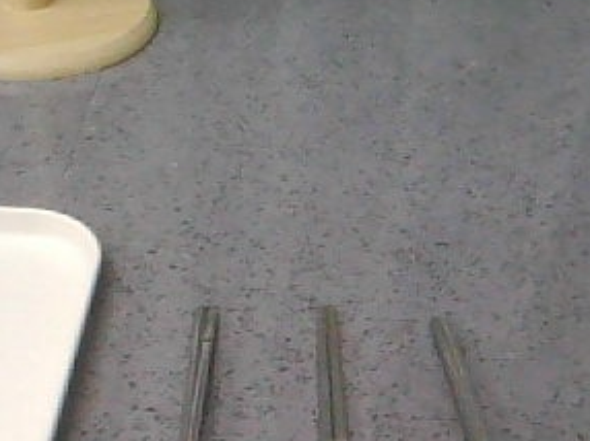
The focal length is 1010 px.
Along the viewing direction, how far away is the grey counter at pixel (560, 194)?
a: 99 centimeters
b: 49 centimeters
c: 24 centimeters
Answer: b
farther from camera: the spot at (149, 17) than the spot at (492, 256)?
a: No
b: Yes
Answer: b
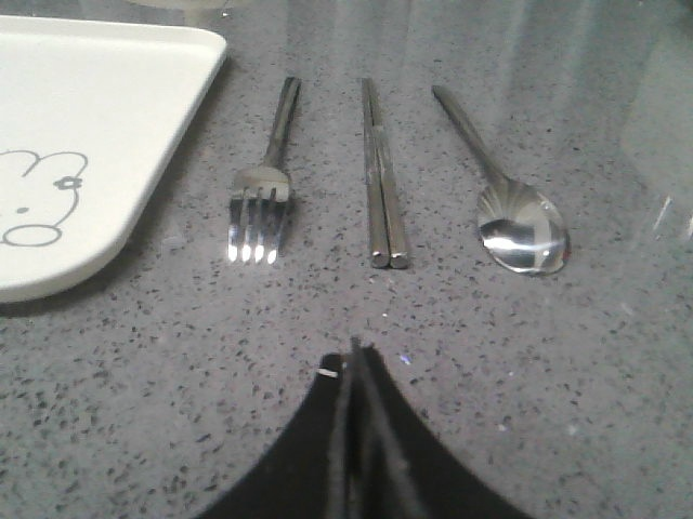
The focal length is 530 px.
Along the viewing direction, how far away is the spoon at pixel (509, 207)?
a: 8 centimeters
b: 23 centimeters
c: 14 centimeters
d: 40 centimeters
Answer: b
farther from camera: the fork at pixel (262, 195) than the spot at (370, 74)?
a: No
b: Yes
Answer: a
